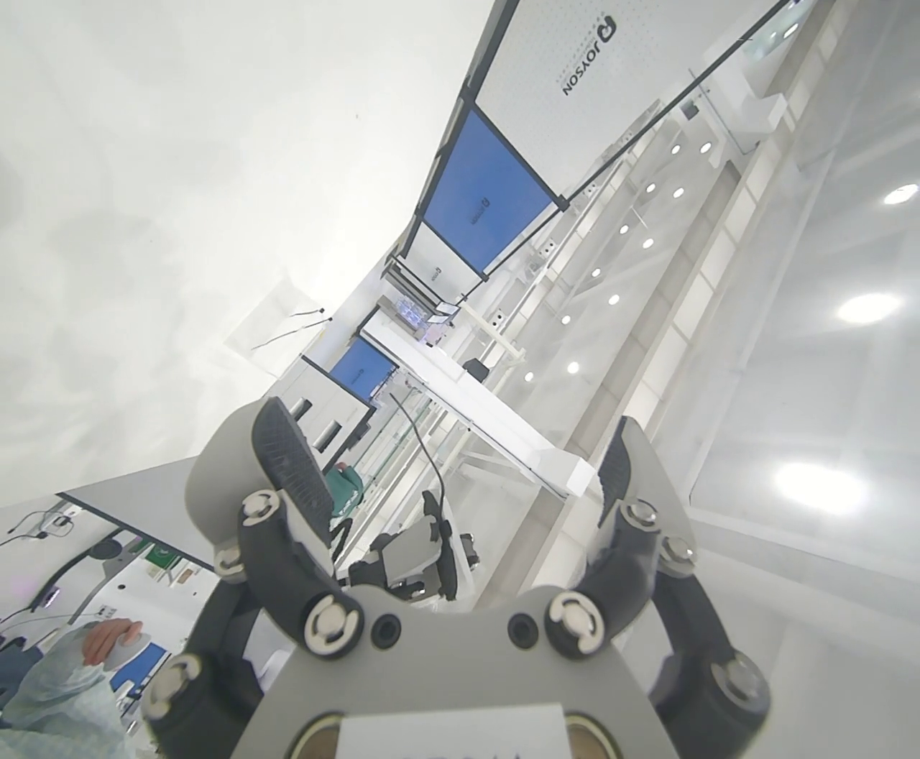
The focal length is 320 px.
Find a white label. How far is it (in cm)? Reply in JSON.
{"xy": [519, 731], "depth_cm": 4.7}
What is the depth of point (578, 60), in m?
1.663
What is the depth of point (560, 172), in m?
2.139
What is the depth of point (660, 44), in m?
1.461
